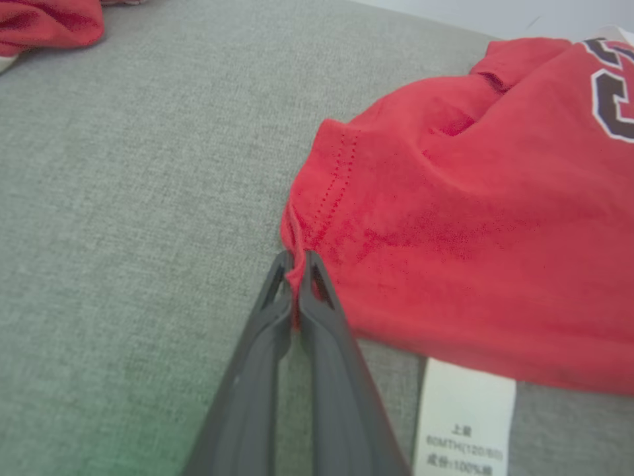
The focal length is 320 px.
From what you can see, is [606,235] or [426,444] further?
[606,235]

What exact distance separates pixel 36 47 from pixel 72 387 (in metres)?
0.18

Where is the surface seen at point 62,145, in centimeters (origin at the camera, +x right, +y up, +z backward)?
(-10.3, 3.8, -12.1)

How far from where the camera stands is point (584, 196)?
0.14m

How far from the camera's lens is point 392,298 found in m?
0.11

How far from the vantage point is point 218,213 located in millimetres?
116

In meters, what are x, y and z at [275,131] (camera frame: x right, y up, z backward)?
(-0.018, 0.048, -0.144)

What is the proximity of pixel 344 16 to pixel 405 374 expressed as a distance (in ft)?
0.86

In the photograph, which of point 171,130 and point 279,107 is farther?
point 279,107

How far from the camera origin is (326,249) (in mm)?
115

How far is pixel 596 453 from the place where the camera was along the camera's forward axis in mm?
96

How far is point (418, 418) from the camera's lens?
92mm

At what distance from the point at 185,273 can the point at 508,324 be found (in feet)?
0.37

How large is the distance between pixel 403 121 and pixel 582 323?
103mm

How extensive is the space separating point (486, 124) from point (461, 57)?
110mm

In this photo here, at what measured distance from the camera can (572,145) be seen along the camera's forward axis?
15.8 cm

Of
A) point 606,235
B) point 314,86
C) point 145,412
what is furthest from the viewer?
point 314,86

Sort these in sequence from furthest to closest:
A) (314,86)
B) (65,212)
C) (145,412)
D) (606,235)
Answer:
1. (314,86)
2. (606,235)
3. (65,212)
4. (145,412)

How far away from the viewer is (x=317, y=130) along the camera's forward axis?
13.9cm

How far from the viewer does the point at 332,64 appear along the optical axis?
0.19 m

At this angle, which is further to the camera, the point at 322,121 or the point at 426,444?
the point at 322,121

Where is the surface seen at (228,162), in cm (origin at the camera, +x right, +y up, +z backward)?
(-3.6, 3.1, -12.9)

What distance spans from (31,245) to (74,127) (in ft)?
0.19
